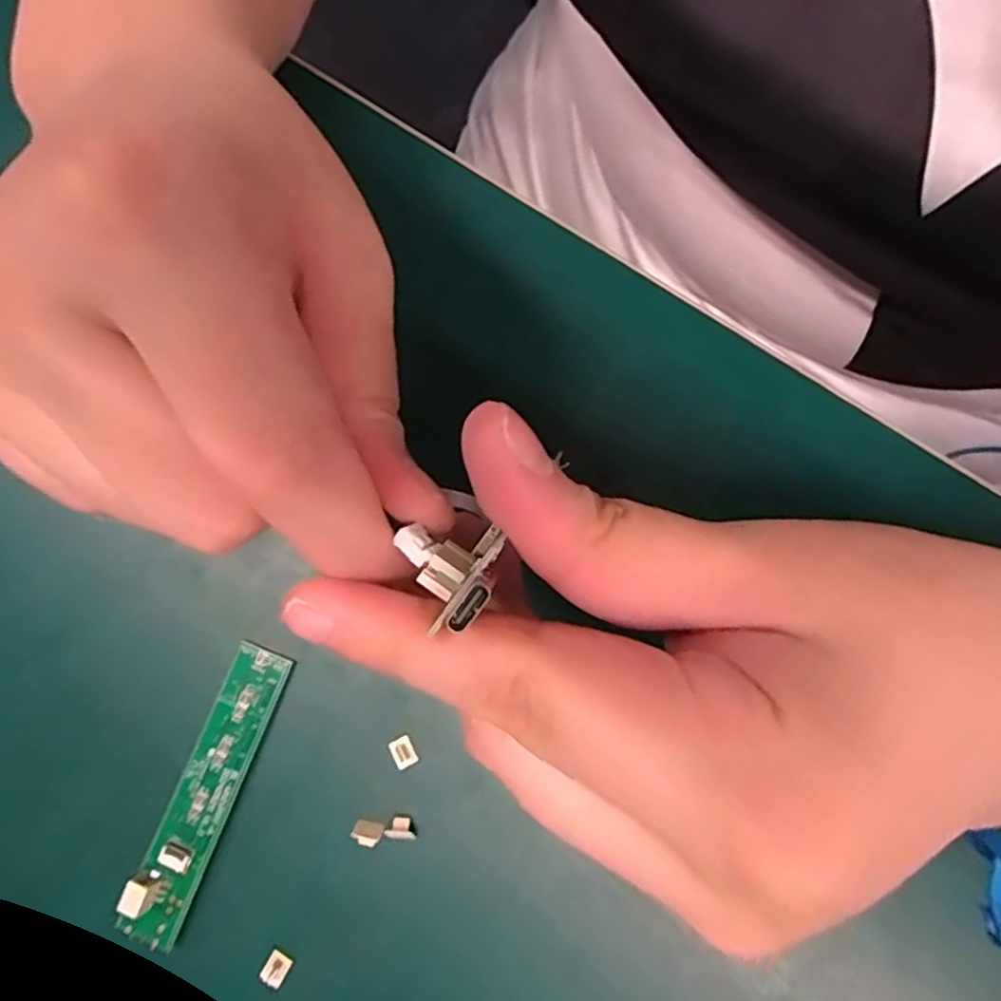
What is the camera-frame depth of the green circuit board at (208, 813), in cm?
19.4
